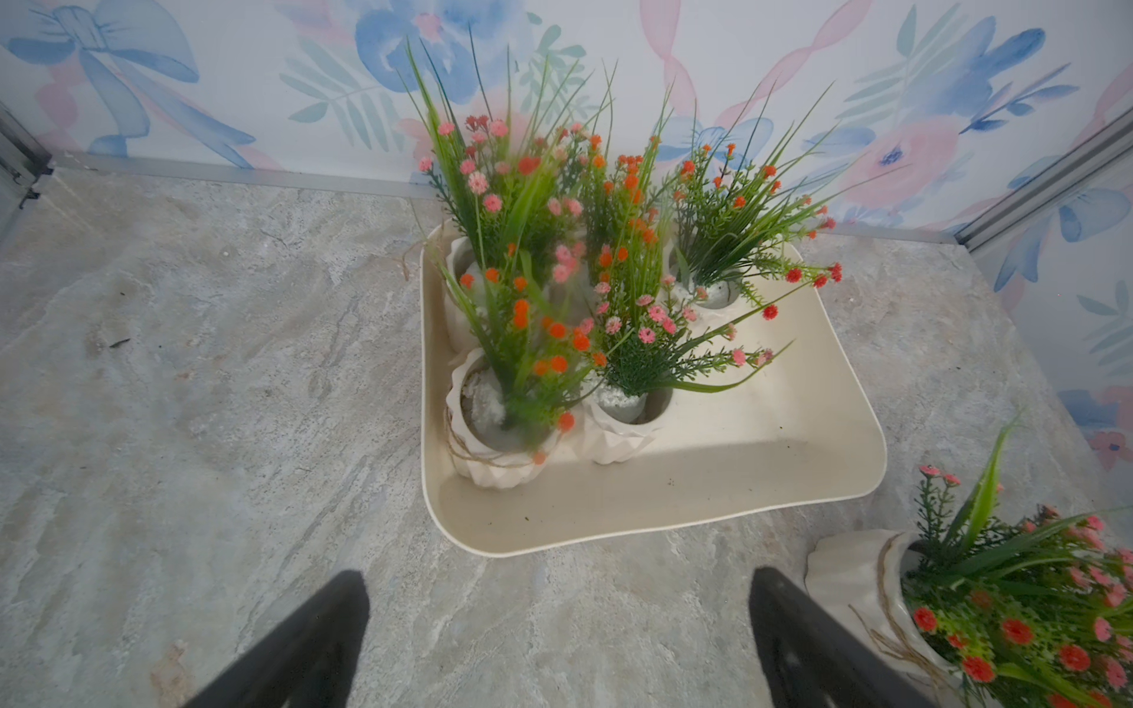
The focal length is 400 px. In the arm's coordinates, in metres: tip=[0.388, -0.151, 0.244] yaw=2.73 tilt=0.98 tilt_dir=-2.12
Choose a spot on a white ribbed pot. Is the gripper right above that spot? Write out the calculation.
White ribbed pot: pixel (493, 468)
Spot straight below the gripper: (499, 587)
Error right in the picture ≈ -0.013 m
Error up in the picture ≈ 0.064 m
Picture right, in the arm's axes = (cos(yaw), sin(yaw)) = (cos(2.73), sin(2.73)) = (-0.916, 0.400)
Picture up, in the arm's axes = (-sin(yaw), cos(yaw)) = (-0.400, -0.916)
Move = error right · picture right + error up · picture up = -0.013 · (-0.916, 0.400) + 0.064 · (-0.400, -0.916) = (-0.014, -0.064) m
Goal = tip + move = (0.388, -0.151) + (-0.014, -0.064) = (0.374, -0.215) m
Length of the move = √((-0.014)² + (-0.064)²) = 0.066 m
Lined up (within 0.02 m)? 0.066 ≥ 0.02, so no
